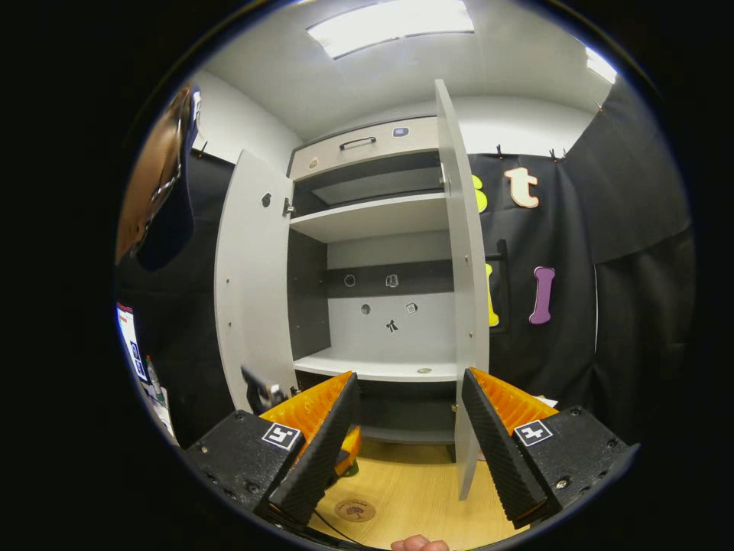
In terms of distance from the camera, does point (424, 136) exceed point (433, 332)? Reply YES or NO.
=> NO
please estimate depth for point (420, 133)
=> 49.5cm
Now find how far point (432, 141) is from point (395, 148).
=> 9.8cm
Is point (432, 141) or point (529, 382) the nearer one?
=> point (432, 141)
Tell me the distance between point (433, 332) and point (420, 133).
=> 68.6cm
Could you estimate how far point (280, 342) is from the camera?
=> 56.9cm
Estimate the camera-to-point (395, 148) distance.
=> 51.5cm
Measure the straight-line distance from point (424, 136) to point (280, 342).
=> 73.0cm
